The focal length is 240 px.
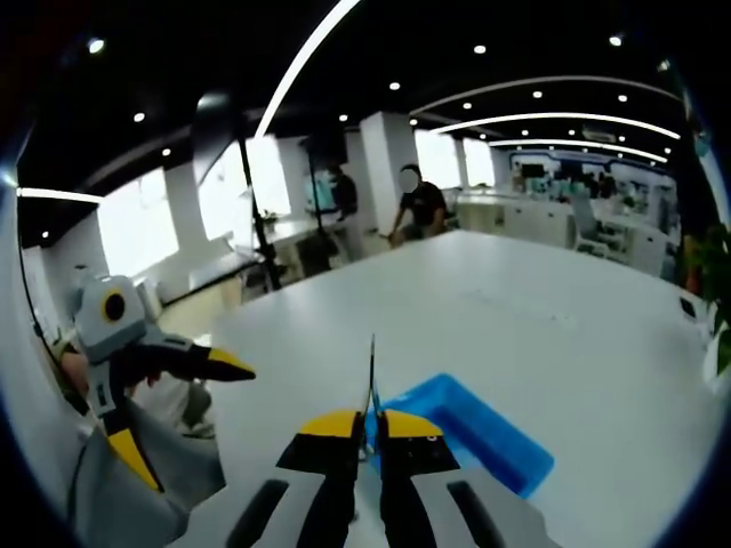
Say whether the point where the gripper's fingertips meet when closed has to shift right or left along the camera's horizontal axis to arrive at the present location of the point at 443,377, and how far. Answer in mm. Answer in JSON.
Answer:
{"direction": "right", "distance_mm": 81}

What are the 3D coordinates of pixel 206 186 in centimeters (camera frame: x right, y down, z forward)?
(-271.3, -177.0, 308.4)

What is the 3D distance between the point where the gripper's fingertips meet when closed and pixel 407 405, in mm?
137

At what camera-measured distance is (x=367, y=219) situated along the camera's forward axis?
4638 millimetres

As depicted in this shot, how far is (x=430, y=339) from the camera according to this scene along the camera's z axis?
1.341 ft

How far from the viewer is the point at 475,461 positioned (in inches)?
7.42

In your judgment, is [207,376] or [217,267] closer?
[207,376]

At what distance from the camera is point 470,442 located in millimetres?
212

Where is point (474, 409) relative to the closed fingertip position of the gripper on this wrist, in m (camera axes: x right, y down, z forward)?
(0.106, 0.060, 0.088)

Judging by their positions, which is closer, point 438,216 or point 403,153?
point 438,216

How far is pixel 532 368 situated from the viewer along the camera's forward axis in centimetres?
28.8

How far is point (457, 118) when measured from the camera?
387.5 cm

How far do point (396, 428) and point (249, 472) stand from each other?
25.6 cm

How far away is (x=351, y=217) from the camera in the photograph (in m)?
2.240

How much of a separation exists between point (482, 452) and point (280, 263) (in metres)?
2.972

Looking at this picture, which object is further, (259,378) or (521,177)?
(521,177)

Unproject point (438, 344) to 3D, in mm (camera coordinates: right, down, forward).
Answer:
(118, 88, 393)

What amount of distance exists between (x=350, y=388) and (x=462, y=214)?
3.352 meters

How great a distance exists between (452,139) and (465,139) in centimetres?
42.3

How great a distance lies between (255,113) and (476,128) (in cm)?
473.0

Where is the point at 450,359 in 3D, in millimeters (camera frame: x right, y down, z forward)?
(128, 104, 353)

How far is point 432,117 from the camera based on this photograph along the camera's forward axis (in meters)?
3.744

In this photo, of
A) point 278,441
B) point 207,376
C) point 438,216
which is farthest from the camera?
point 438,216

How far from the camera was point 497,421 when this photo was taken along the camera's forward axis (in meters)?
0.185

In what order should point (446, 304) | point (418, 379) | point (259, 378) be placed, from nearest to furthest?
1. point (418, 379)
2. point (259, 378)
3. point (446, 304)

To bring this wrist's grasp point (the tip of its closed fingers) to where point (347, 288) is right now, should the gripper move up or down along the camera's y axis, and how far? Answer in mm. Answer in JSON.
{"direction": "up", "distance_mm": 74}

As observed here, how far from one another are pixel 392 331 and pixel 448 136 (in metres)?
5.958
